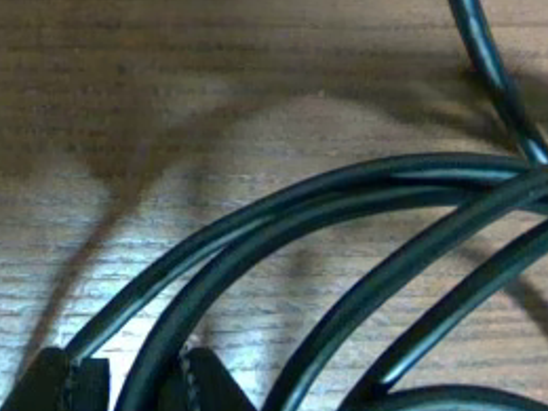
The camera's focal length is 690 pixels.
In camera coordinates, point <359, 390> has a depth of 13.0 cm.
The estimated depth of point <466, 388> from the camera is 13.2 cm.
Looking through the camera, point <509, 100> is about 14.0 cm away.
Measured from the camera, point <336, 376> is 14.6 cm away.
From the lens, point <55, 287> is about 12.6 cm away.
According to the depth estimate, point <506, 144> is 14.6 cm from the camera.
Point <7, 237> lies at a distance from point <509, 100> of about 9.8 cm.
